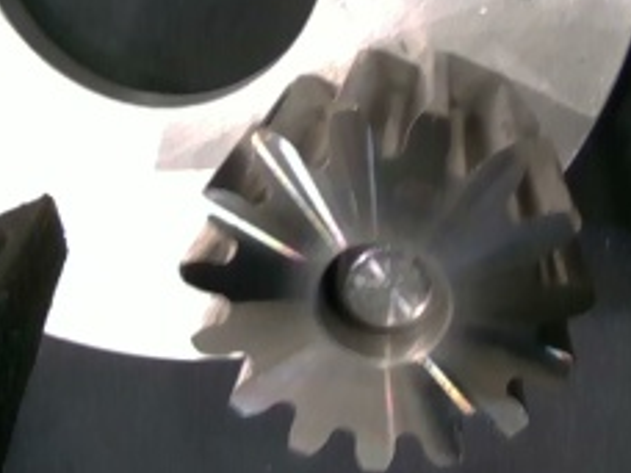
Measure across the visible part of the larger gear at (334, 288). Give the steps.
Real span ~ 4.6 cm
Opposite edges: (201, 344), (566, 192)
Span in pixels = sqrt((566 - 201)**2 + (344 - 192)**2) = 395 px
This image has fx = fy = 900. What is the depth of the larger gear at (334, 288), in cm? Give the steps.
Depth = focal length * real span / span in pixels = 900 * 4.6 / 395 = 10.5 cm
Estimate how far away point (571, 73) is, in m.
0.126
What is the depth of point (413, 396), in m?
0.106
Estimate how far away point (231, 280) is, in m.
0.104
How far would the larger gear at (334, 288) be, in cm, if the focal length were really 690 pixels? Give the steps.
Depth = focal length * real span / span in pixels = 690 * 4.6 / 395 = 8.0 cm
